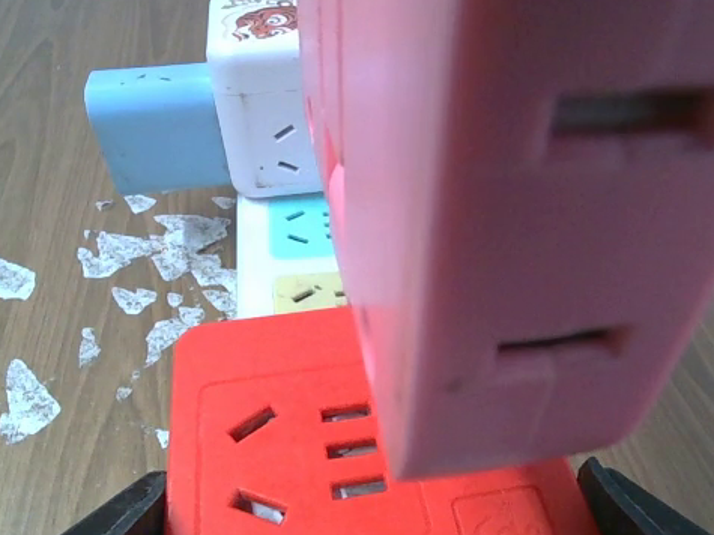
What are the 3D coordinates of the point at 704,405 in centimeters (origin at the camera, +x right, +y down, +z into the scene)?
(12.3, 4.9, 20.0)

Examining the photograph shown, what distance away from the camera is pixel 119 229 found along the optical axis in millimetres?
260

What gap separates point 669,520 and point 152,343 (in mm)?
183

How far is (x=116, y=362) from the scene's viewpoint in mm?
207

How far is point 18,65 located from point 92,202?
0.157 metres

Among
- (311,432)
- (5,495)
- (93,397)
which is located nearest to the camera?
(311,432)

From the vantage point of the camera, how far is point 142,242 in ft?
0.832

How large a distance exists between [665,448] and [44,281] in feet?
0.777

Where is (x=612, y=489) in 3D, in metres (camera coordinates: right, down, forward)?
(0.036, 0.031, 0.079)

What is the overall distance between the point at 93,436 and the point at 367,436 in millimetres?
136

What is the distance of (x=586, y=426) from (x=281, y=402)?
0.045 m

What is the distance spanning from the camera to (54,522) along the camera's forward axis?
0.541 feet

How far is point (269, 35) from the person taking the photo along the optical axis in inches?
7.35

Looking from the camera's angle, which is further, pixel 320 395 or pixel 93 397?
pixel 93 397

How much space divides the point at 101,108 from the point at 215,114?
0.036 metres

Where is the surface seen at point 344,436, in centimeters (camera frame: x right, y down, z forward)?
(-0.2, 2.4, 8.3)

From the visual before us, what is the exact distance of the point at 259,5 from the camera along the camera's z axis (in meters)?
0.204

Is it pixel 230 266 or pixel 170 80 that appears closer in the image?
pixel 170 80

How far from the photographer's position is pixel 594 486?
0.279 ft

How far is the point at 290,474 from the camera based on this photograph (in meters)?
0.080

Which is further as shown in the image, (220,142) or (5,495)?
(220,142)

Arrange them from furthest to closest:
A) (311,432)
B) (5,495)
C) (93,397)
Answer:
1. (93,397)
2. (5,495)
3. (311,432)

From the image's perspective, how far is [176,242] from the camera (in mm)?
254
